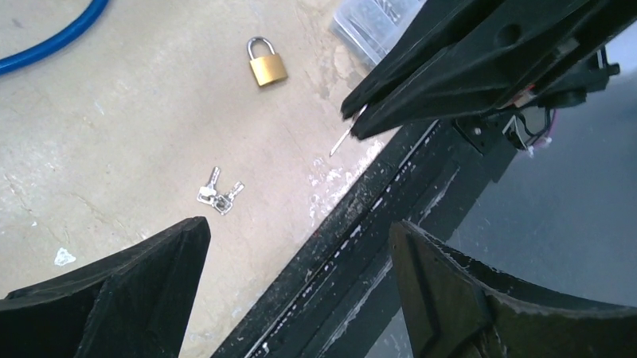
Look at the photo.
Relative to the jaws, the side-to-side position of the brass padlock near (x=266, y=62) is 4.8 centimetres to the left.
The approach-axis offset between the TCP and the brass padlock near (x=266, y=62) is 27.5 centimetres.
